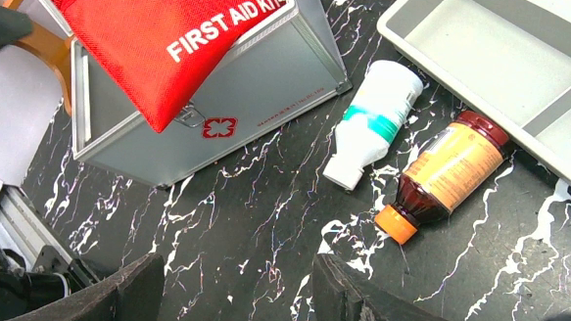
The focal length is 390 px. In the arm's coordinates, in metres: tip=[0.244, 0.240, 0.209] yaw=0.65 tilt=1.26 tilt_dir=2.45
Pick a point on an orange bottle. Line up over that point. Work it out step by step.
Orange bottle: at (467, 151)
Going straight down, the gripper lands at: (383, 298)
Offset right in the image ≈ 0.077 m
Offset up in the image ≈ 0.087 m
Image right, in the arm's axes = (cos(yaw), sin(yaw)) = (cos(0.65), sin(0.65)) = (0.796, 0.605)
Image up, in the arm's axes = (-sin(yaw), cos(yaw)) = (-0.605, 0.796)
Move = offset right × image right + offset up × image up = 0.077 × (0.796, 0.605) + 0.087 × (-0.605, 0.796) = (0.009, 0.116) m
New position = tip + move = (0.244, 0.240) + (0.009, 0.116) = (0.253, 0.356) m
Distance to move = √(0.009² + 0.116²) = 0.116 m
Lined up before the move (within 0.02 m)? 0.116 ≥ 0.02, so no
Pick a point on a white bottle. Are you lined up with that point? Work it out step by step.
White bottle: at (385, 99)
Going straight down, the gripper lands at: (383, 298)
Offset right in the image ≈ 0.030 m
Offset up in the image ≈ 0.144 m
Image right, in the arm's axes = (cos(yaw), sin(yaw)) = (cos(0.65), sin(0.65)) = (0.796, 0.605)
Image up, in the arm's axes = (-sin(yaw), cos(yaw)) = (-0.605, 0.796)
Move = offset right × image right + offset up × image up = 0.030 × (0.796, 0.605) + 0.144 × (-0.605, 0.796) = (-0.063, 0.133) m
New position = tip + move = (0.244, 0.240) + (-0.063, 0.133) = (0.181, 0.373) m
Distance to move = √((-0.063)² + 0.133²) = 0.147 m
Lined up (within 0.02 m)? 0.147 ≥ 0.02, so no
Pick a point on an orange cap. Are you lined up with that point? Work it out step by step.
Orange cap: at (389, 219)
Going straight down, the gripper lands at: (383, 298)
Offset right in the image ≈ 0.021 m
Offset up in the image ≈ 0.052 m
Image right, in the arm's axes = (cos(yaw), sin(yaw)) = (cos(0.65), sin(0.65)) = (0.796, 0.605)
Image up, in the arm's axes = (-sin(yaw), cos(yaw)) = (-0.605, 0.796)
Move = offset right × image right + offset up × image up = 0.021 × (0.796, 0.605) + 0.052 × (-0.605, 0.796) = (-0.015, 0.054) m
New position = tip + move = (0.244, 0.240) + (-0.015, 0.054) = (0.229, 0.294) m
Distance to move = √((-0.015)² + 0.054²) = 0.056 m
Lined up (within 0.02 m)? 0.056 ≥ 0.02, so no
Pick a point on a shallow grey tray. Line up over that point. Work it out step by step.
Shallow grey tray: at (491, 36)
Going straight down, the gripper lands at: (383, 298)
Offset right in the image ≈ 0.107 m
Offset up in the image ≈ 0.194 m
Image right, in the arm's axes = (cos(yaw), sin(yaw)) = (cos(0.65), sin(0.65)) = (0.796, 0.605)
Image up, in the arm's axes = (-sin(yaw), cos(yaw)) = (-0.605, 0.796)
Move = offset right × image right + offset up × image up = 0.107 × (0.796, 0.605) + 0.194 × (-0.605, 0.796) = (-0.032, 0.219) m
New position = tip + move = (0.244, 0.240) + (-0.032, 0.219) = (0.212, 0.459) m
Distance to move = √((-0.032)² + 0.219²) = 0.221 m
Lined up before the move (within 0.02 m)? 0.221 ≥ 0.02, so no
